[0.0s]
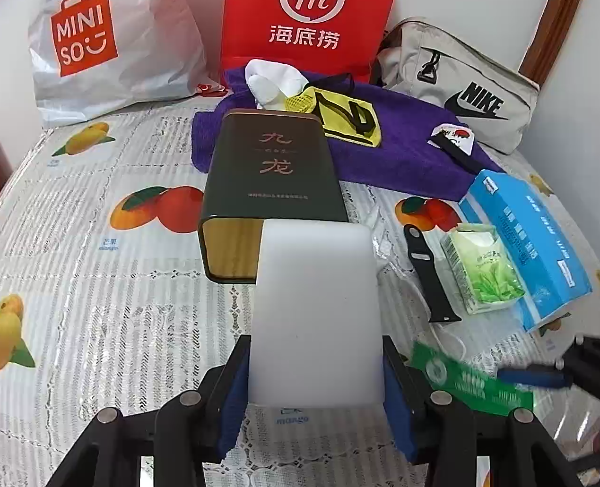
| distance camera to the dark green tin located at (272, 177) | 15.6 cm |
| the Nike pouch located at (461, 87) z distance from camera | 37.6 cm |
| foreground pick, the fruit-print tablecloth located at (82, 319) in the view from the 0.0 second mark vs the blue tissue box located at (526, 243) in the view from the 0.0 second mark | The fruit-print tablecloth |
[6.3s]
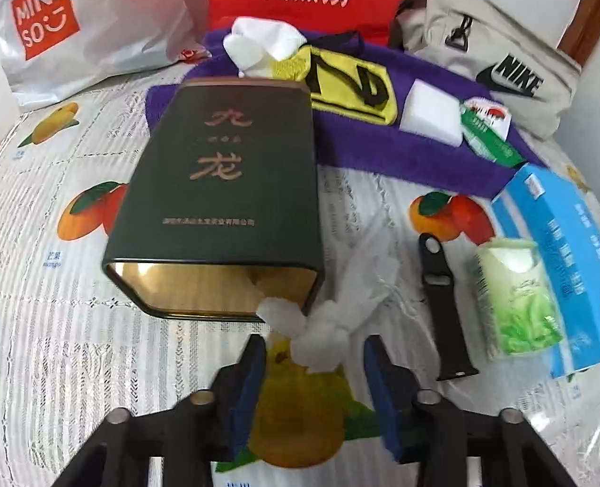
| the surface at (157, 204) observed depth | 9.2 cm |
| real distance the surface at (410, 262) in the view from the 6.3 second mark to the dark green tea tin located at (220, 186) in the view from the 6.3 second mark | 12.2 cm |
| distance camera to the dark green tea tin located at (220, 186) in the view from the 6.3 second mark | 9.8 cm |
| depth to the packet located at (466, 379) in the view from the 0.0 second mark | 15.4 cm |
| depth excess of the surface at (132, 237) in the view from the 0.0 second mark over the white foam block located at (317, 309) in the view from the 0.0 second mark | 8.3 cm |
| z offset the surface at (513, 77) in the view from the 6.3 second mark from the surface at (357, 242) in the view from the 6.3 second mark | 11.0 cm |
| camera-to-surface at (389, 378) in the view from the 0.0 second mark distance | 9.1 cm |
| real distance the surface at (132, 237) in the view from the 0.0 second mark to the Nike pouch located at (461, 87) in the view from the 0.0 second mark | 50.1 cm |
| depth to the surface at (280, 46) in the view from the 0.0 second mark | 34.1 cm |
